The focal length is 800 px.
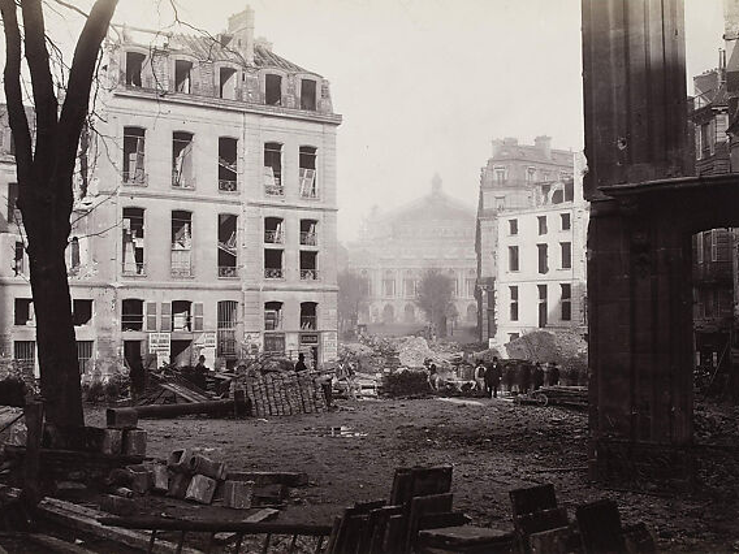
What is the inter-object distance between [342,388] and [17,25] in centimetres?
2122

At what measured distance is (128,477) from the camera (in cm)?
997

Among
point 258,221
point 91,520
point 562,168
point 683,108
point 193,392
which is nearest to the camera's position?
point 91,520

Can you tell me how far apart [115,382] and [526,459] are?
636 inches

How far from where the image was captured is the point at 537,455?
14.2 m

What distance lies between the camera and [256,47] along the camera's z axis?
118 feet

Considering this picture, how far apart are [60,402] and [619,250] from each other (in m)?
7.75

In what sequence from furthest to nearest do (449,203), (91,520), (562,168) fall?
(449,203), (562,168), (91,520)

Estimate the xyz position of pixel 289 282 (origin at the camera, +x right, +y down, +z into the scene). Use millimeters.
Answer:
(-3538, 259, 35384)

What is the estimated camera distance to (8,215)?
2007cm

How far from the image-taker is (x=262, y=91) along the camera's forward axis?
3547cm

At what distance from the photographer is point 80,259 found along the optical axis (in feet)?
87.0

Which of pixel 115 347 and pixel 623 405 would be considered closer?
pixel 623 405

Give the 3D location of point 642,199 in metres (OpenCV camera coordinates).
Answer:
(3.65, -1.04, 10.75)

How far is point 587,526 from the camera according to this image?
560cm

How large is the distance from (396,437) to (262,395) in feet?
19.9

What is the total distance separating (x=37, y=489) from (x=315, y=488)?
373cm

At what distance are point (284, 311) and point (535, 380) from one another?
11.6m

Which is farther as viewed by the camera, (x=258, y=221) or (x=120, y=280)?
(x=258, y=221)

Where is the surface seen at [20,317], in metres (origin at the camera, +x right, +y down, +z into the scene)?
(-7.82, 0.92, 17.89)

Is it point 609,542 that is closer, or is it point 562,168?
point 609,542

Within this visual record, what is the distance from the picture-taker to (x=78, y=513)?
866cm

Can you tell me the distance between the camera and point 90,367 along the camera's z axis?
27376mm
